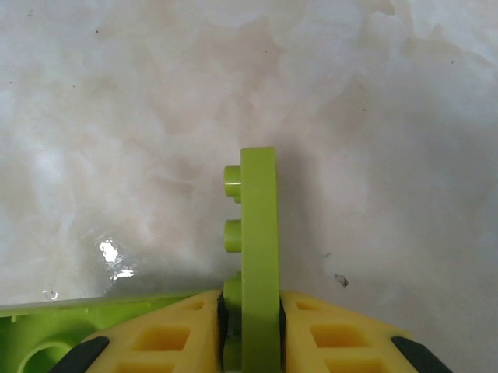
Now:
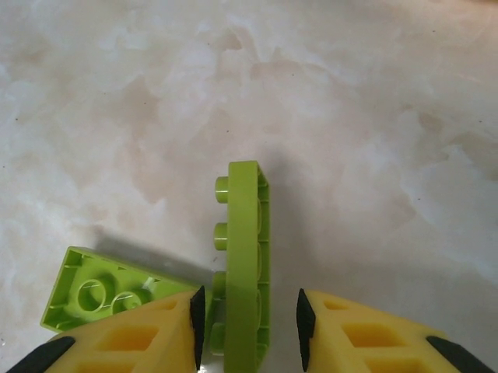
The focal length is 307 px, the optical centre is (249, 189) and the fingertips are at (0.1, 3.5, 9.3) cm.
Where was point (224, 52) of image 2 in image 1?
[373, 14]
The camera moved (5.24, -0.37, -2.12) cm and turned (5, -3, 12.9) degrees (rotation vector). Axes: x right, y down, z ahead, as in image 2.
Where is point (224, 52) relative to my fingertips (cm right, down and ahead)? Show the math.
Match in image 1: (373, 14)
Lens distortion: small
With the camera's turn undone = (373, 14) rotated by (-5, 3, -12.9) degrees = (347, 21)
Parallax in x = 347 − 224 = 123 px
Pixels from centre = 347 − 249 = 98 px
Depth = (focal length × move right − pixels from centre × move ahead) ÷ parallax = (307 × 5.24 − 98 × (-2.12)) ÷ 123 = (1608.68 − (-207.76)) ÷ 123 = 1816.44 ÷ 123 = 14.8 cm
Right of the camera = (x − centre x) × depth ÷ focal length = (224 − 249) × 14.8 ÷ 307 = -1.2 cm
Down from the camera = (y − centre y) × depth ÷ focal length = (52 − 189) × 14.8 ÷ 307 = -6.6 cm
Offset = (right, down, depth) − fingertips = (-1.2, -6.6, 14.8) − (0.1, 3.5, 9.3) = (-1.3, -10.1, 5.5) cm
Is that point where the fingertips would close? no
